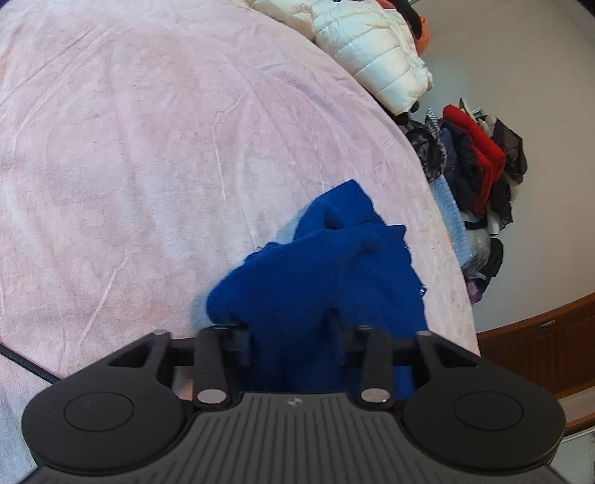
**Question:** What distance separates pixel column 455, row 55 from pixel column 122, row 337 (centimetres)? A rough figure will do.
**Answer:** 285

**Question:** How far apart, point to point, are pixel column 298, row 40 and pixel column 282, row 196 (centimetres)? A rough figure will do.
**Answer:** 36

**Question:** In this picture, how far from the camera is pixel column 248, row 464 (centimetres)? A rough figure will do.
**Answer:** 4

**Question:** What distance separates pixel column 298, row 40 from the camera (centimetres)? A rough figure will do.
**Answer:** 38

